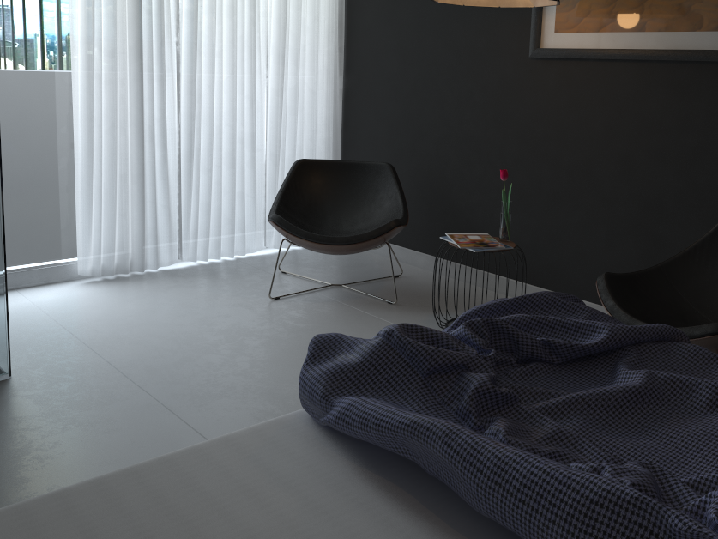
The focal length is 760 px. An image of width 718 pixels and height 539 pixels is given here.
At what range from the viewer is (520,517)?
4.12 ft

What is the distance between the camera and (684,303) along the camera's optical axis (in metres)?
3.10

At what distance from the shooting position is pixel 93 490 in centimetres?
152

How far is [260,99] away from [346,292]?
1.42 m

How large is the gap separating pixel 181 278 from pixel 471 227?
1.72 metres

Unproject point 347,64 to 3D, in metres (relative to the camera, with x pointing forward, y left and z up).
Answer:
(5.11, 0.08, 1.40)

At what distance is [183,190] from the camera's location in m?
4.62

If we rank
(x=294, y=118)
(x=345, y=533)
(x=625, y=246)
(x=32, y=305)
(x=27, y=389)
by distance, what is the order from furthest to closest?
1. (x=294, y=118)
2. (x=32, y=305)
3. (x=625, y=246)
4. (x=27, y=389)
5. (x=345, y=533)

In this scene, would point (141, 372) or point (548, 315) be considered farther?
point (141, 372)

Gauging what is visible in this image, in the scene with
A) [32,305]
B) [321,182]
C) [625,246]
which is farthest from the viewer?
[321,182]

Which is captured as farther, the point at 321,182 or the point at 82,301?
the point at 321,182

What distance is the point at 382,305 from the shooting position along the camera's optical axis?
13.4 ft

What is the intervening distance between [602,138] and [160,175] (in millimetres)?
2515

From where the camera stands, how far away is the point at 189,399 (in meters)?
2.93

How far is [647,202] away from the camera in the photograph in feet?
11.7

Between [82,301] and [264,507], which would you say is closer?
[264,507]

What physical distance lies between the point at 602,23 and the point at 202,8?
2.29 m

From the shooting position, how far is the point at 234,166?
475cm

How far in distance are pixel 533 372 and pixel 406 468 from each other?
43 centimetres

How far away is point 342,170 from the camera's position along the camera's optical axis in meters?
4.58

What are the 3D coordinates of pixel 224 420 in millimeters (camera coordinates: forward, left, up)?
(2775, 476, -529)

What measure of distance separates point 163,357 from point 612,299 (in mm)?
1872

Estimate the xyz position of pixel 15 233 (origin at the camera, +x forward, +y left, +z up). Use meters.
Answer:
(4.17, 1.85, 0.20)
